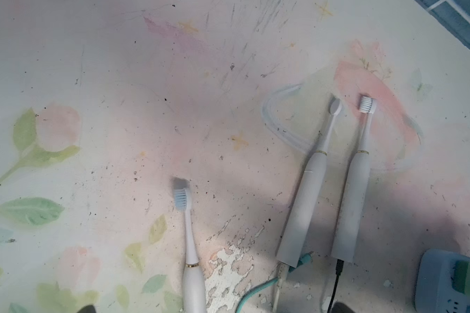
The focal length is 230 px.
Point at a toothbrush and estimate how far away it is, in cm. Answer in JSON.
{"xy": [301, 213], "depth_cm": 29.0}
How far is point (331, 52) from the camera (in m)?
0.326
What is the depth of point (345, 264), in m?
0.315
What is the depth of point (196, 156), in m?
0.269
